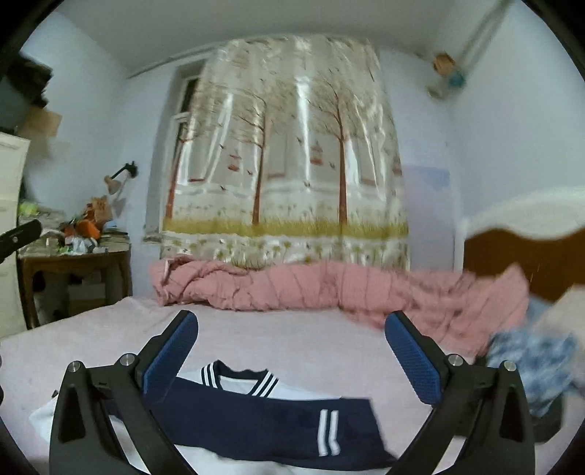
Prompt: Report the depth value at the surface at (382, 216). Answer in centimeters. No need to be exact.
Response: 122

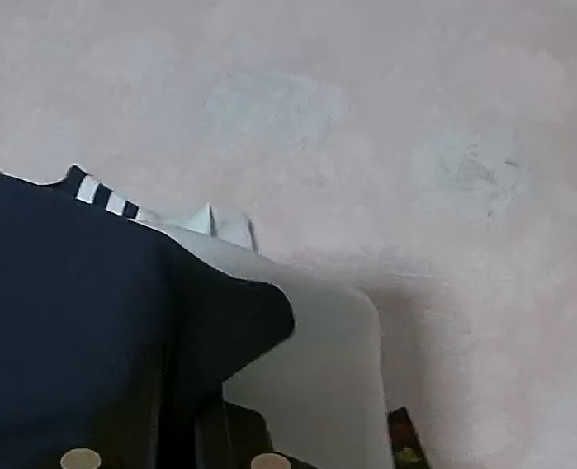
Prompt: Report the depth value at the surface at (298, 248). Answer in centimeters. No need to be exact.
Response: 22

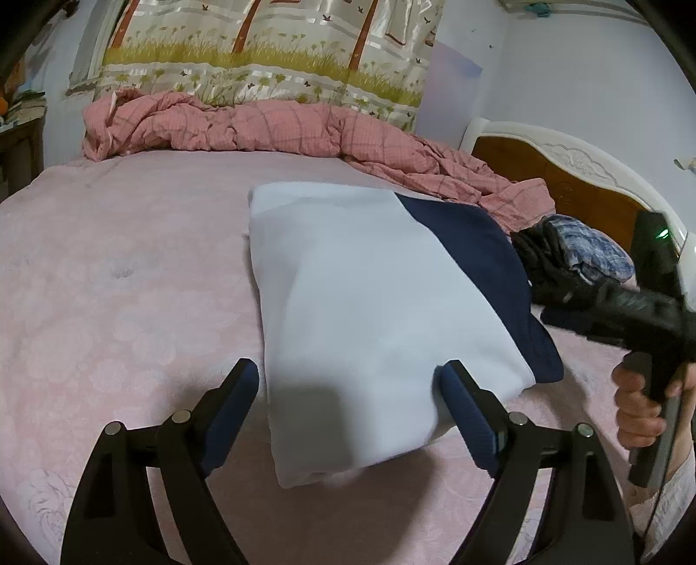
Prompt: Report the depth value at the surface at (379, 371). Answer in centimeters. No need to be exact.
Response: 11

